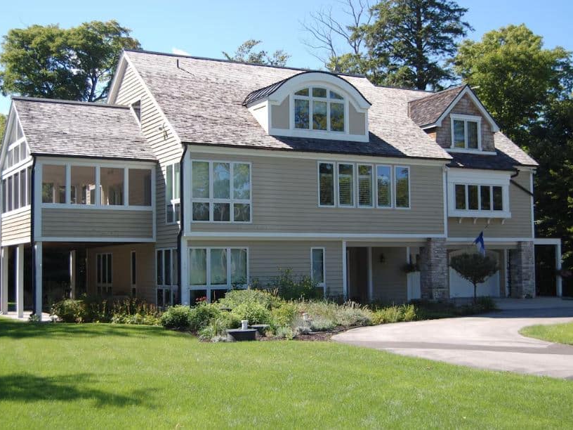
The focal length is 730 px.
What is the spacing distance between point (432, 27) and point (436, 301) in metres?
29.4

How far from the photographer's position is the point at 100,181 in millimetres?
25037

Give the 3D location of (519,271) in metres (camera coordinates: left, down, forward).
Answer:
(-9.75, 2.37, 30.69)

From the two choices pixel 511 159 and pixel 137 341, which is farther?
pixel 511 159

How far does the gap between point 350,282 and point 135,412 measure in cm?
2233

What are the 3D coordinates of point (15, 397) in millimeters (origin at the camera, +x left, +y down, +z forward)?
(3735, 2515, 9952)

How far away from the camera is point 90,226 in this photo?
77.0 feet

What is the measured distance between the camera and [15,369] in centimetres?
1208

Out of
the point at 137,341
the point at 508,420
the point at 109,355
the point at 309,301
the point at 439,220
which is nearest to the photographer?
the point at 508,420

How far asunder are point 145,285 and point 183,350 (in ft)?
37.8

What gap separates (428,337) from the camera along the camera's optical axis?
58.8 ft

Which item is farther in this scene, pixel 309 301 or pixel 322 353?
pixel 309 301

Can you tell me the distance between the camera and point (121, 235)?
24.1 m

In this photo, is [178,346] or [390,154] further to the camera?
[390,154]

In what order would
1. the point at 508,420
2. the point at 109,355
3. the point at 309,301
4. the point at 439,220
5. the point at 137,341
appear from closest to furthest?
1. the point at 508,420
2. the point at 109,355
3. the point at 137,341
4. the point at 309,301
5. the point at 439,220

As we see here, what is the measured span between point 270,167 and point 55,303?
828 cm

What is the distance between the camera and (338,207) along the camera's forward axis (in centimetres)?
2542

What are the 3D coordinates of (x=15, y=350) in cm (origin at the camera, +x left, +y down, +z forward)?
(549, 274, 1463)

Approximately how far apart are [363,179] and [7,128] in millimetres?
13419

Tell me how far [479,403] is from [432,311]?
47.5ft

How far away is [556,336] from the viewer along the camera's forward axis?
17.0 meters

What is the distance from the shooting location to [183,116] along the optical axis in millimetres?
24010

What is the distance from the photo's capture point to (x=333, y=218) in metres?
25.3
